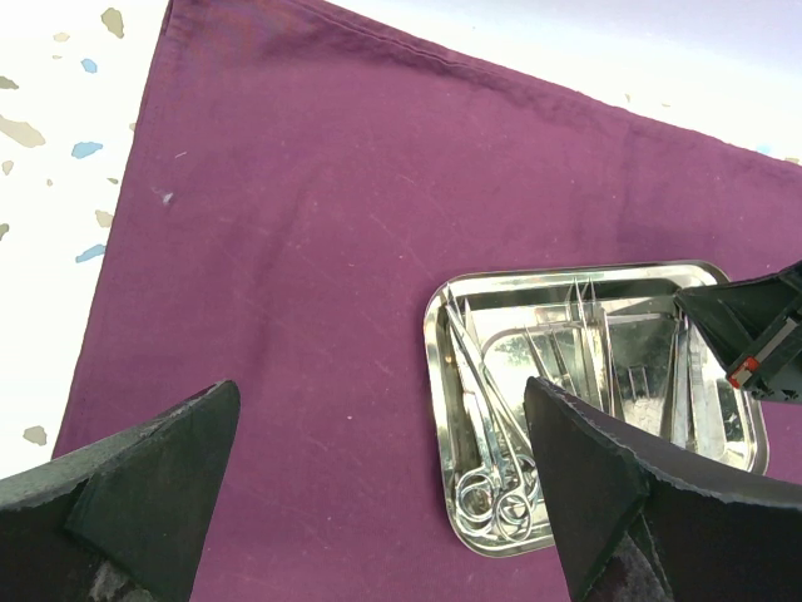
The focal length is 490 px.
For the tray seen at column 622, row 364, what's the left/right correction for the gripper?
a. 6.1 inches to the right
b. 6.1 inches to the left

a

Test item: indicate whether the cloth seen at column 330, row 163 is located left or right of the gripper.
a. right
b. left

b

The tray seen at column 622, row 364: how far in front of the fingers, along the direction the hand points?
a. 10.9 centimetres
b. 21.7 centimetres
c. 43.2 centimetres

a

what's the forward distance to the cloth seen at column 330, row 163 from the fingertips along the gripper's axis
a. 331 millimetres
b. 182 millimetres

b

